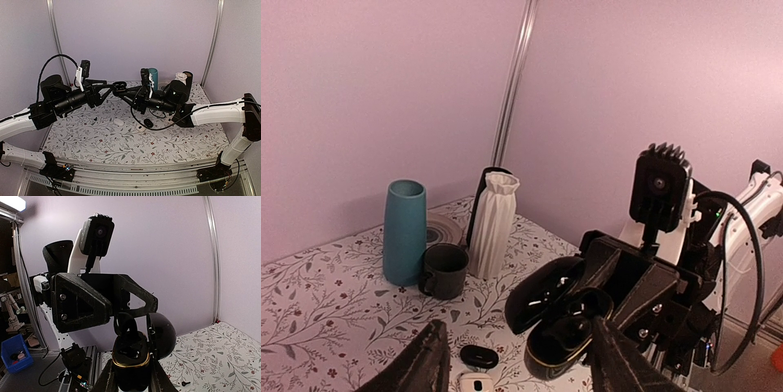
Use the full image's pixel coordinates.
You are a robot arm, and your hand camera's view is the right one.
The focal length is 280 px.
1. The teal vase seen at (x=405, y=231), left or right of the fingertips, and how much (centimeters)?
left 21.0 cm
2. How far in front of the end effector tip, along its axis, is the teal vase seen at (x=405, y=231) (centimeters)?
33.5 cm
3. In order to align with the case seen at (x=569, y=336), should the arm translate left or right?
right
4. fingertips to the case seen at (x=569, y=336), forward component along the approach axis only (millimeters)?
7 mm
